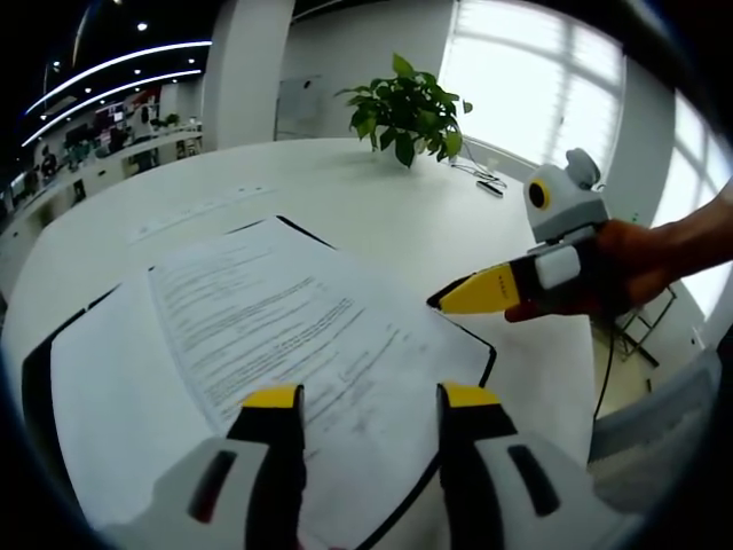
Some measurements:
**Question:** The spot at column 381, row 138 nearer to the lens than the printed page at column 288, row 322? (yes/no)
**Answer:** no

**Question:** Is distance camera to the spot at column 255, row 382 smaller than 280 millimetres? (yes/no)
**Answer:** yes

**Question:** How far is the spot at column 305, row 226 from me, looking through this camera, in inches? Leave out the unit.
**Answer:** 12

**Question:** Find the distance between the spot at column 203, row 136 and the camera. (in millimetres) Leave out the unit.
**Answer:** 1979

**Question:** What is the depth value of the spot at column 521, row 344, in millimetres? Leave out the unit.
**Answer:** 203

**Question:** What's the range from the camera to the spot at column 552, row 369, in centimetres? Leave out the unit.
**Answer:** 18

